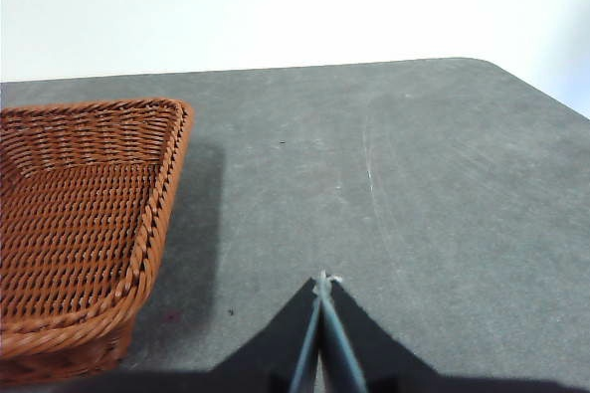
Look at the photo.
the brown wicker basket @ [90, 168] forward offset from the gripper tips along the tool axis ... 11.2 inches
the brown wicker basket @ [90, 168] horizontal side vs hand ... Left
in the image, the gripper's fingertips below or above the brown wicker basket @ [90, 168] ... Below
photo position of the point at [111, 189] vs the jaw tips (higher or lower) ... Higher
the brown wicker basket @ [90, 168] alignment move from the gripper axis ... Left: 8.6 inches, down: 2.0 inches
